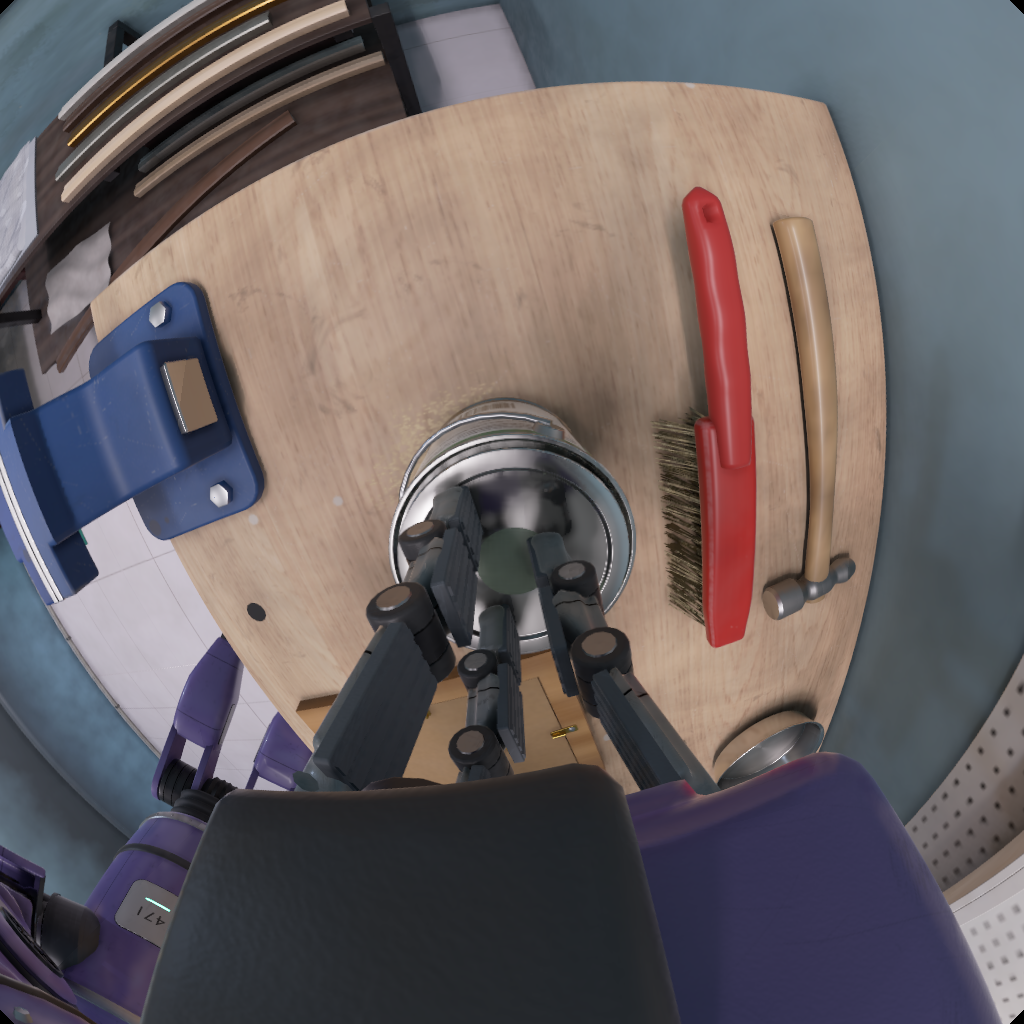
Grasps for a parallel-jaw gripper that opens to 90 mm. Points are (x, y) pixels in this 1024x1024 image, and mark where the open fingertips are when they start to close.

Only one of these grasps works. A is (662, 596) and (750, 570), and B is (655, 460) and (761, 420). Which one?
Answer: B

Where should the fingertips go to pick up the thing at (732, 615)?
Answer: [[654, 476], [767, 462]]

